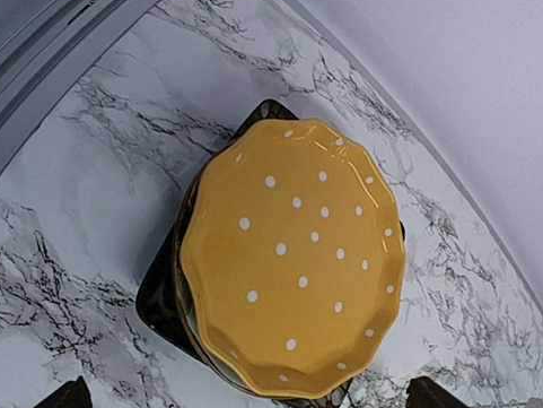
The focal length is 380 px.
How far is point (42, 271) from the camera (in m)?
0.21
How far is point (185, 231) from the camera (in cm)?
22.7
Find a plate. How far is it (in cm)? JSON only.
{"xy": [294, 251], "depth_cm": 26.1}
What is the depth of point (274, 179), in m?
0.26
